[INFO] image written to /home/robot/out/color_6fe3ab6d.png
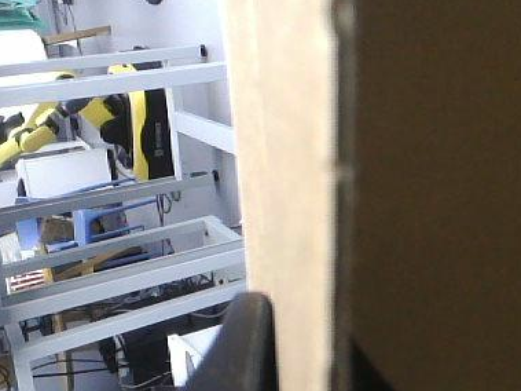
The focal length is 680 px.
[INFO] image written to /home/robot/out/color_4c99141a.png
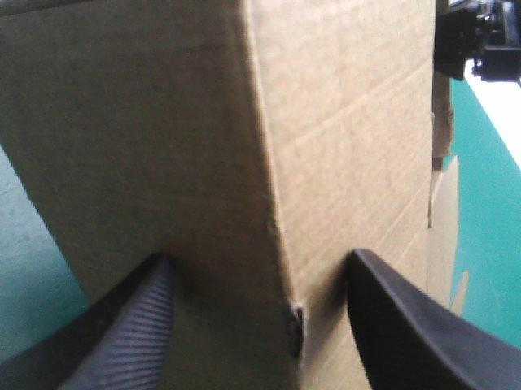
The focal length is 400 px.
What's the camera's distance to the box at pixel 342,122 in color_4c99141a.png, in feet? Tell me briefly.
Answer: Roughly 0.3 feet.
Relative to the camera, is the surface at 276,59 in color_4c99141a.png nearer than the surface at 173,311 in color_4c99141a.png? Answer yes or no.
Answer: Yes
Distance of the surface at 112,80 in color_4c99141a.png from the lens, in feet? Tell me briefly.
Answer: The depth is 0.3 feet.
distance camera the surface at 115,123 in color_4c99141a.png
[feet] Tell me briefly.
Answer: 0.3 feet.
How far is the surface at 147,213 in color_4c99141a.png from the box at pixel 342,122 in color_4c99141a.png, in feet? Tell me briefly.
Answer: ~0.2 feet
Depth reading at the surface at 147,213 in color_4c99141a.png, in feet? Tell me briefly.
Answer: Close to 0.4 feet.
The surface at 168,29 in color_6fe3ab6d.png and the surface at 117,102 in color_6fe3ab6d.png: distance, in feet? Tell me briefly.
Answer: Just about 1.5 feet.
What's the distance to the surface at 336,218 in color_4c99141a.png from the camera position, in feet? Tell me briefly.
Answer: It's roughly 0.4 feet from the lens.
